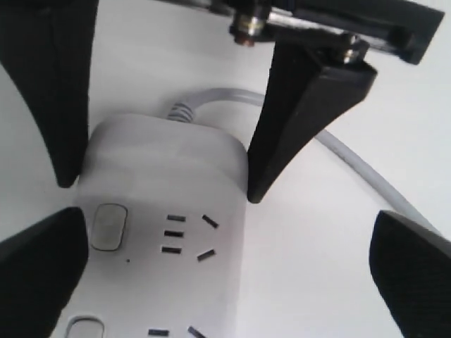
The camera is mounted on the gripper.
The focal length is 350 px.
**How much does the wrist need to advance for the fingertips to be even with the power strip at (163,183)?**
That'd be 3.6 cm.

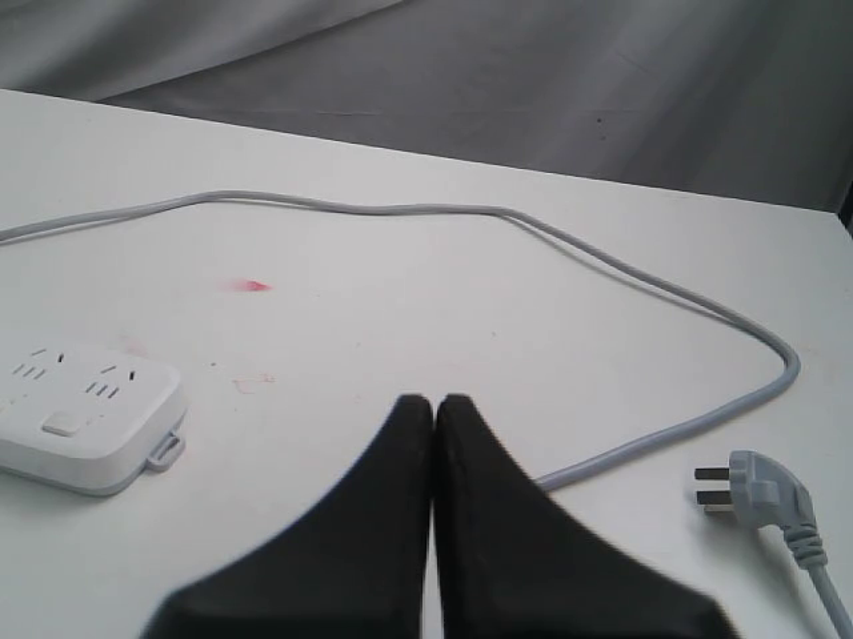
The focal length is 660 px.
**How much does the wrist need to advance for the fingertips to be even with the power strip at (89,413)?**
That'd be 18.0 cm.

